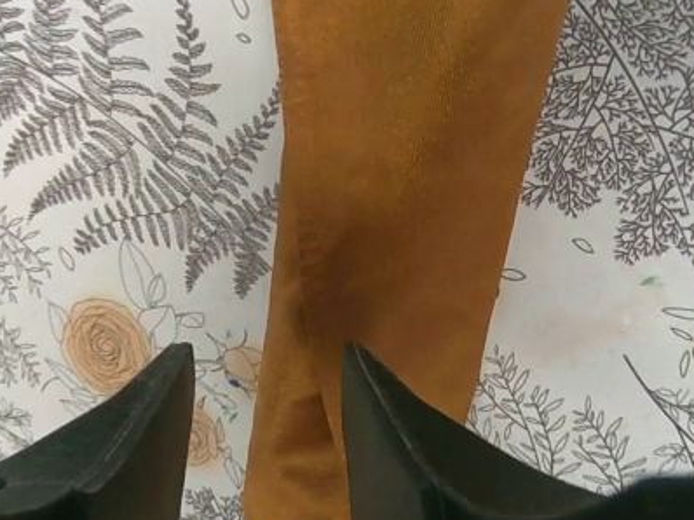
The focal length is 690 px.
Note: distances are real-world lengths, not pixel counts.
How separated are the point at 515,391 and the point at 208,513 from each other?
0.408ft

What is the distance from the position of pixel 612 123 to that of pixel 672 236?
3.2 cm

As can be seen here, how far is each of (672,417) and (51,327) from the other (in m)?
0.21

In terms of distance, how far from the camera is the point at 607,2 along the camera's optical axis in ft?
0.55

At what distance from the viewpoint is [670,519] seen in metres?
0.04

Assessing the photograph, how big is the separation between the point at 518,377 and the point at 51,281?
0.16 meters

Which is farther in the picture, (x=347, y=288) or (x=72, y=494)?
(x=347, y=288)

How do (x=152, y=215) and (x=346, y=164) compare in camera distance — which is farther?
(x=152, y=215)

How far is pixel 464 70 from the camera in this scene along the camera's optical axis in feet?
0.51

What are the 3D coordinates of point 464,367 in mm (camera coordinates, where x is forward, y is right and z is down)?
(189, 31, 29)

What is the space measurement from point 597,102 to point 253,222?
10.0cm

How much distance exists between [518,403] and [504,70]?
94 mm

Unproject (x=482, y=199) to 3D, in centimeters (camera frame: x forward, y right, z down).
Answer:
(17.0, 3.2, -1.4)

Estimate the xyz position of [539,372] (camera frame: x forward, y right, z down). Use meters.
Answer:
(0.196, 0.053, 0.031)

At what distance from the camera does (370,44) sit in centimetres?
15.7

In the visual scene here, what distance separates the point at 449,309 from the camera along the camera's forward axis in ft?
0.59

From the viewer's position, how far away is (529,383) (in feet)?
0.65

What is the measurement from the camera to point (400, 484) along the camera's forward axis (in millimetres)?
80

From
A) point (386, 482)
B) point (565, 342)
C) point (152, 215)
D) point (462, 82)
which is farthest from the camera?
point (152, 215)

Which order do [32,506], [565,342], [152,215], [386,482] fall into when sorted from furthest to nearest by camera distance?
[152,215] > [565,342] > [386,482] > [32,506]

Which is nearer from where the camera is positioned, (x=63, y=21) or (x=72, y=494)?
(x=72, y=494)

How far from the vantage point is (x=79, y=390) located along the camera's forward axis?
25.2 cm

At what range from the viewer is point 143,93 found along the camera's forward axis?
20.8 cm
